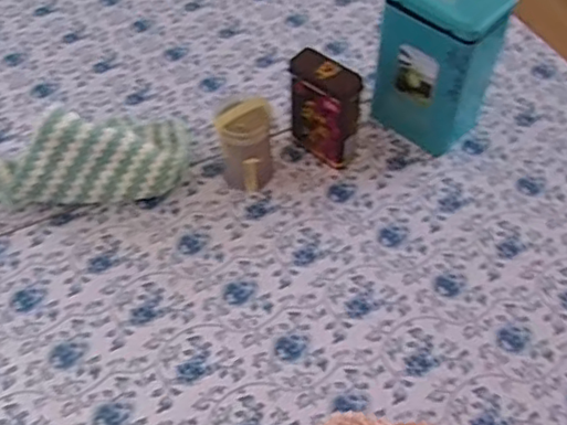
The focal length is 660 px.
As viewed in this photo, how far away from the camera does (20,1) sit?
740 millimetres

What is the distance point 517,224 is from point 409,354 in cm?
15.6

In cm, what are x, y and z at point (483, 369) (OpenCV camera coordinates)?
(14.5, 11.3, 48.0)

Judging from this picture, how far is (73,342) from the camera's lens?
492mm

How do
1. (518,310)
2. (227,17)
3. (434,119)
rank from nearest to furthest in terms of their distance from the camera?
1. (518,310)
2. (434,119)
3. (227,17)

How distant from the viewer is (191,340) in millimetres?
492

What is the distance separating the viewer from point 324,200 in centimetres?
57.1

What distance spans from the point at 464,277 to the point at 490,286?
0.020 meters

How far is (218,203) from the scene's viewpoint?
56.8cm

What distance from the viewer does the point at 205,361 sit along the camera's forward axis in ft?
1.585

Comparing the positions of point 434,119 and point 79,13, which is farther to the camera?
point 79,13

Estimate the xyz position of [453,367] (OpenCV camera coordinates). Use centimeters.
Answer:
(12.3, 11.2, 48.1)

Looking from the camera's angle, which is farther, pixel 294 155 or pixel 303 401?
pixel 294 155

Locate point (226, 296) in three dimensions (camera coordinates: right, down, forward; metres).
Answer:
(-0.044, 0.065, 0.514)

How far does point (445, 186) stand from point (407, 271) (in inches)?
3.80

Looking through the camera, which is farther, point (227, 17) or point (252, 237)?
point (227, 17)

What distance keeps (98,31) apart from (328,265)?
37.5cm

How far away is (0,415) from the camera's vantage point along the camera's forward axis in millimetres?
460

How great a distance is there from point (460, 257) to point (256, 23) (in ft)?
1.126

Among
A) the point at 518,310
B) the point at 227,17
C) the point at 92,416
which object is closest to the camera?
the point at 92,416

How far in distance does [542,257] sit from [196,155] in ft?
1.005

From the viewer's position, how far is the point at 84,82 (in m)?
0.660

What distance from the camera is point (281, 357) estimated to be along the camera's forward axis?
1.590ft
